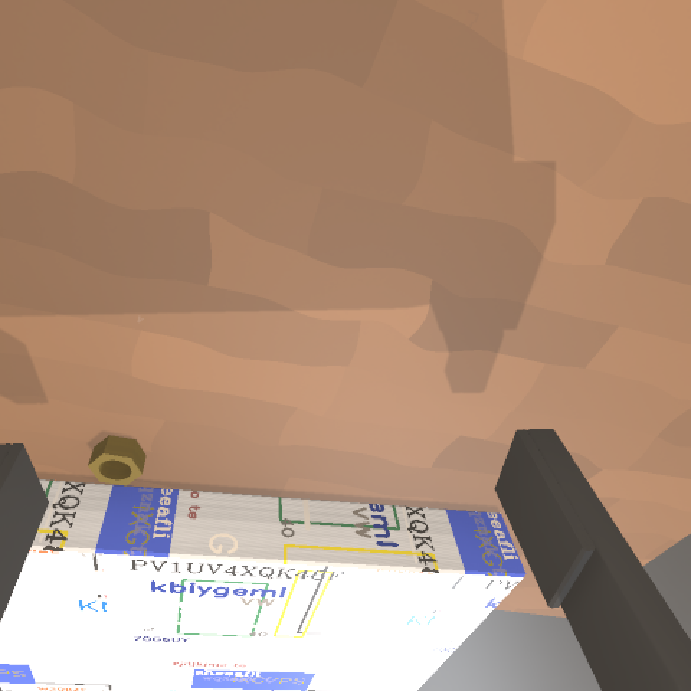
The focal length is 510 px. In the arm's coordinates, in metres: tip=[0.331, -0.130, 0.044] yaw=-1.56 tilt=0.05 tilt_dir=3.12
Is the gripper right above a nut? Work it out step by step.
Nut: at (117, 451)
Going straight down, the gripper lands at: (271, 386)
Offset right in the picture: about -0.042 m
Offset up in the picture: about -0.019 m
Picture right, in the arm's axes = (cos(yaw), sin(yaw)) = (cos(-1.56), sin(-1.56)) = (0.011, -1.000)
Picture up, in the arm's axes = (-sin(yaw), cos(yaw)) = (1.000, 0.011)
Move = offset right * picture right + offset up * picture up = -0.042 * (0.011, -1.000) + (-0.019) * (1.000, 0.011) = (-0.019, 0.042) m
New position = tip + move = (0.331, -0.130) + (-0.019, 0.042) = (0.312, -0.088) m
Distance to move = sqrt((-0.019)^2 + 0.042^2) = 0.046 m
Lined up (within 0.02 m)? 0.046 >= 0.02, so no
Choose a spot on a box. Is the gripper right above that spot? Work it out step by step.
Box: at (239, 592)
Going straight down, the gripper lands at: (271, 386)
Offset right in the picture: about -0.011 m
Offset up in the picture: about -0.066 m
Picture right, in the arm's axes = (cos(yaw), sin(yaw)) = (cos(-1.56), sin(-1.56)) = (0.011, -1.000)
Picture up, in the arm's axes = (-sin(yaw), cos(yaw)) = (1.000, 0.011)
Move = offset right * picture right + offset up * picture up = -0.011 * (0.011, -1.000) + (-0.066) * (1.000, 0.011) = (-0.066, 0.010) m
New position = tip + move = (0.331, -0.130) + (-0.066, 0.010) = (0.265, -0.120) m
Distance to move = sqrt((-0.066)^2 + 0.010^2) = 0.067 m
Lined up (within 0.02 m)? 0.067 >= 0.02, so no
